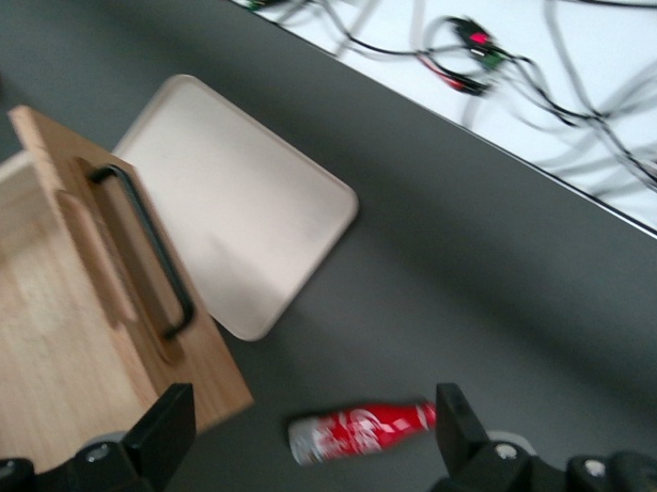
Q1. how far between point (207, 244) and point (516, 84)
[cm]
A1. 50.3

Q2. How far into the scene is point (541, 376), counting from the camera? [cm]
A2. 51.6

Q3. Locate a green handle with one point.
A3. Not visible.

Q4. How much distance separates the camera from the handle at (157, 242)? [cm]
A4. 32.0

